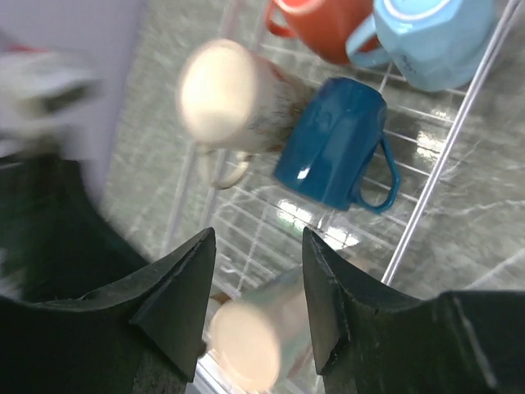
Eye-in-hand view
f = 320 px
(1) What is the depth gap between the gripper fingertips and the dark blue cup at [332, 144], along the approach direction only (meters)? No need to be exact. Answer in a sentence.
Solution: The fingertips would draw level with the dark blue cup at [332, 144] after a forward move of 0.13 m.
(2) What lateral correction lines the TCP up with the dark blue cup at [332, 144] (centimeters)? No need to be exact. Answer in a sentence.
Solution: Laterally, the dark blue cup at [332, 144] lies away from the gripper tips by 6 cm right.
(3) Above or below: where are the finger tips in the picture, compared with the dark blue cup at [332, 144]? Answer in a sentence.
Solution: The finger tips appear below the dark blue cup at [332, 144] in the picture.
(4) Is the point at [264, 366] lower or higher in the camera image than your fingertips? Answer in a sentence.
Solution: The point at [264, 366] is lower in the camera image.
